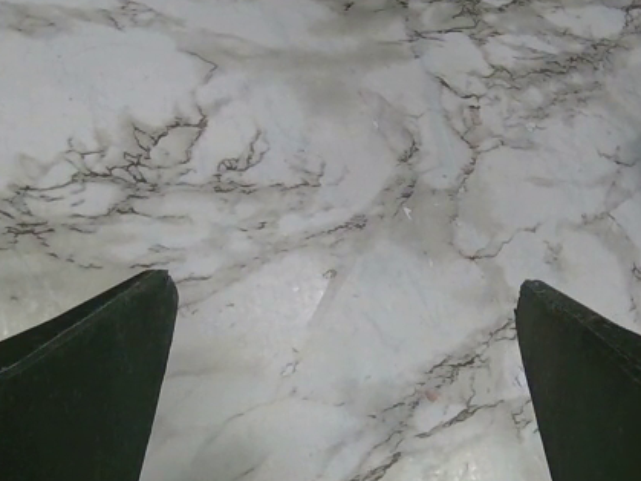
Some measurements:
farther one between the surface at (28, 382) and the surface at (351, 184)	surface at (351, 184)
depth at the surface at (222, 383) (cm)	23
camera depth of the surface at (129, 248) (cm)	23
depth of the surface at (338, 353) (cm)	25
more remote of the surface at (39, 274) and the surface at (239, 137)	surface at (239, 137)
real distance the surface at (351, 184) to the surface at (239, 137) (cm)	5
